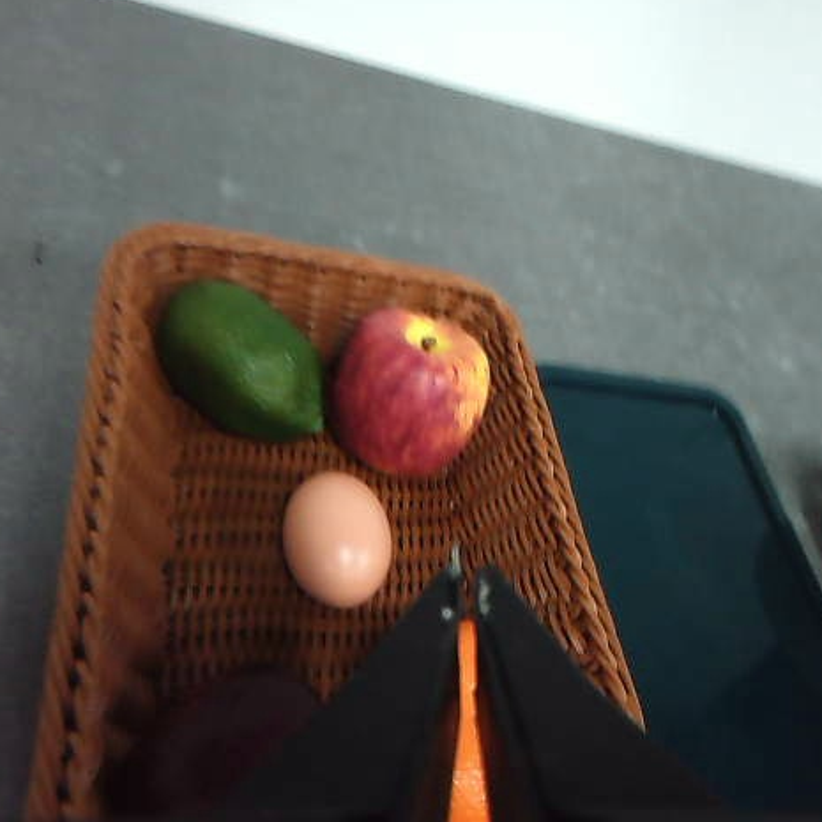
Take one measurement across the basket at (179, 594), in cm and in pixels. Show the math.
Actual span ≈ 20.4 cm
Edge pixels: (65, 532), (558, 443)
Apparent span = √((558 − 65)² + (532 − 443)²) = 501 px
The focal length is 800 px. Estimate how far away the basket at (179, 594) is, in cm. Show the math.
Distance from the camera = focal length × actual span / apparent span = 800 × 20.4 / 501 = 32.6 cm
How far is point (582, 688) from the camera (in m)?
0.088
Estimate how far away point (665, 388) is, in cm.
52.2
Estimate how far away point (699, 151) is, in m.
0.799
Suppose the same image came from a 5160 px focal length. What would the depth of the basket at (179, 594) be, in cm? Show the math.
Distance from the camera = focal length × actual span / apparent span = 5160 × 20.4 / 501 = 210.1 cm
